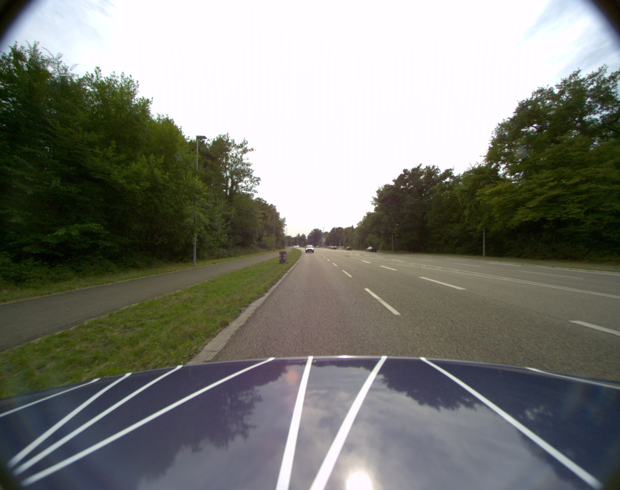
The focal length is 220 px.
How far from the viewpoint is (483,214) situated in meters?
28.0

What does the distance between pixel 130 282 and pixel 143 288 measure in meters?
1.34

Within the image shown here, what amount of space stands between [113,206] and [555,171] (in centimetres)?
3378

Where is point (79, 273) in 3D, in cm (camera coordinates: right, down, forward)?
(-912, 103, 857)

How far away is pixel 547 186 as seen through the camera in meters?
19.8

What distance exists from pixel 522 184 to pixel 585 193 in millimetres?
5315

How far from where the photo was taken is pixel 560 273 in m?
12.4

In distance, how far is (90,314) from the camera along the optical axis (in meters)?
5.27

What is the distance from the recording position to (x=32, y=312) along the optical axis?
5.17 m

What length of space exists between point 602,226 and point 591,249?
2393mm

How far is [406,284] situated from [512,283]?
15.3 ft

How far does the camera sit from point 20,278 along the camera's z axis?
679 cm

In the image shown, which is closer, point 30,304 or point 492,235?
point 30,304

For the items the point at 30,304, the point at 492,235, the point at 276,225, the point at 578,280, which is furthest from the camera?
the point at 276,225

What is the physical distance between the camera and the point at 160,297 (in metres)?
7.03

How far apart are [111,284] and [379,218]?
4413 centimetres

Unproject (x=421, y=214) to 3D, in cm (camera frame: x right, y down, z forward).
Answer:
(2092, -613, 4134)

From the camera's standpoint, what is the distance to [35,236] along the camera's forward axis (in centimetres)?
806

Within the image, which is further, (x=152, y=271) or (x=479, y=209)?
(x=479, y=209)

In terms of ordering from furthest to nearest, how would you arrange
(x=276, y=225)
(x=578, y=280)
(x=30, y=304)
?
1. (x=276, y=225)
2. (x=578, y=280)
3. (x=30, y=304)

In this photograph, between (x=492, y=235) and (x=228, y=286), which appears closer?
(x=228, y=286)

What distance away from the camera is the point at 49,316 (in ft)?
16.4

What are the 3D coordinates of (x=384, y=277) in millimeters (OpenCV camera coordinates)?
(3823, 1558, 11341)
